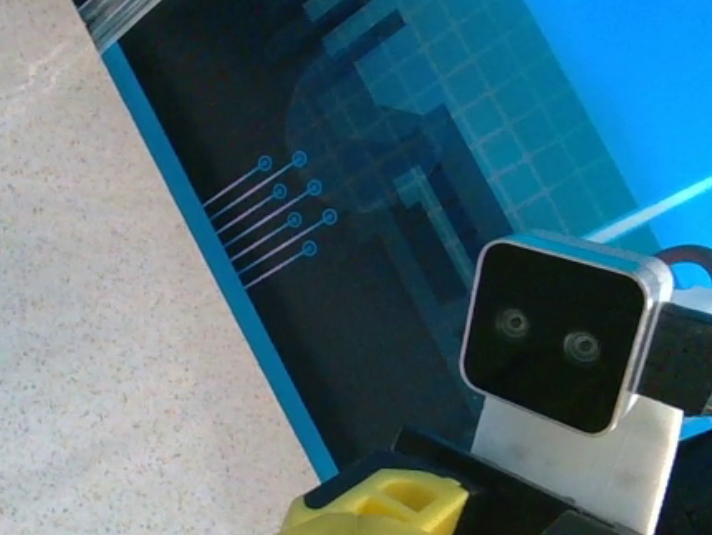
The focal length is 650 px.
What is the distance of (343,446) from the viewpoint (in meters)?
0.735

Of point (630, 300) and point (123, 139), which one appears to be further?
point (123, 139)

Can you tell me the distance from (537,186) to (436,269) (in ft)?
0.429

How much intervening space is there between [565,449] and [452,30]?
57.6 cm

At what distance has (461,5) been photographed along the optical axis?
0.657m

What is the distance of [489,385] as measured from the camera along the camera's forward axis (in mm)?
166

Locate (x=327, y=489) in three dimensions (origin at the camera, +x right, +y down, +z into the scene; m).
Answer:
(-0.006, 0.049, 0.139)

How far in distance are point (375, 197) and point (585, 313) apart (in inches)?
21.99

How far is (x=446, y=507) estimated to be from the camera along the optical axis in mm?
138

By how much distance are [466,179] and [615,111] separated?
15.1 cm

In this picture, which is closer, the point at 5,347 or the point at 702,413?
the point at 702,413

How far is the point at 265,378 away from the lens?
70.6cm

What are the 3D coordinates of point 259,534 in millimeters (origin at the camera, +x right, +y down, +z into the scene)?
(-86, 237, 556)

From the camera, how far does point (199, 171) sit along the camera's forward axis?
778mm

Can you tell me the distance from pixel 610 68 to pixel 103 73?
527 millimetres

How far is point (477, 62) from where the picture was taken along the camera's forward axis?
0.655m

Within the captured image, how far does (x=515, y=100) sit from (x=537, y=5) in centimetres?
8.8

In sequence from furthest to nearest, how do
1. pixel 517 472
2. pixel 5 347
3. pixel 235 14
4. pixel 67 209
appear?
pixel 235 14 → pixel 67 209 → pixel 5 347 → pixel 517 472

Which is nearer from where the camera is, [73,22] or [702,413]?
[702,413]

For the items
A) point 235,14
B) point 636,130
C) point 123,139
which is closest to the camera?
point 636,130

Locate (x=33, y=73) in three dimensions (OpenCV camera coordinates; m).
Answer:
(-0.305, -0.183, 0.616)

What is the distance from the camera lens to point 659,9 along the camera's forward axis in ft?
1.954

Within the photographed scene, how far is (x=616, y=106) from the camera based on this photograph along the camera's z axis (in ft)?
2.014
